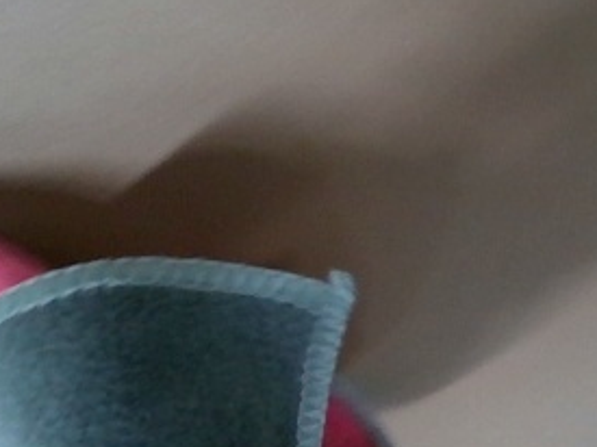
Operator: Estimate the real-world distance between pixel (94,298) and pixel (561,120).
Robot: That's roughly 4.3 in.
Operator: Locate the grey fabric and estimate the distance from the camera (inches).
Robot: (131,441), 6.1 in
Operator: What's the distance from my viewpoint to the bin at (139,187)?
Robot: The camera can't see the bin from here.
